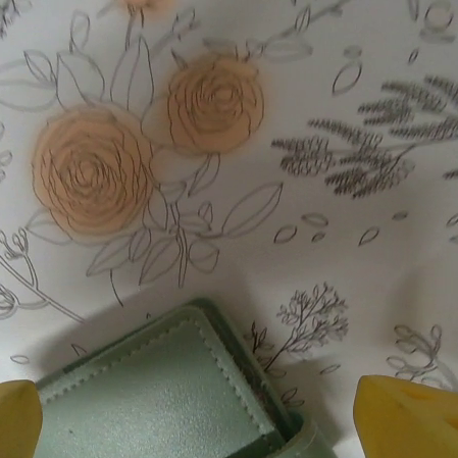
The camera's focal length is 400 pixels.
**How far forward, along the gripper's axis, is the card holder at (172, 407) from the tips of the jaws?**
0.3 inches

